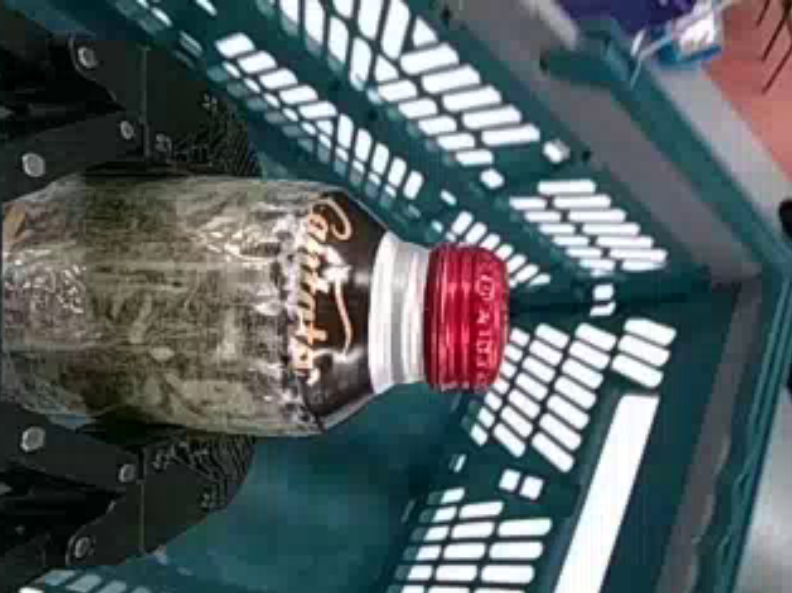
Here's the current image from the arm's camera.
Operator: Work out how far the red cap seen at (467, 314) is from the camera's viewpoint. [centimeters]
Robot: 14.7 centimeters.
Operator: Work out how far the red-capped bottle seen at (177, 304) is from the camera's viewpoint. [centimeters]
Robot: 14.0 centimeters.
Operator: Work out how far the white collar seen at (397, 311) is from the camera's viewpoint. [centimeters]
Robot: 14.7 centimeters.
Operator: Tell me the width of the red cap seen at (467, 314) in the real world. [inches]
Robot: 0.9 inches.
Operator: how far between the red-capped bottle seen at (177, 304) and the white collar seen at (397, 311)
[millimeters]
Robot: 56 millimeters.
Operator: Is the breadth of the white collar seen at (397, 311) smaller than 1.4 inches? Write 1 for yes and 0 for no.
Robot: 1
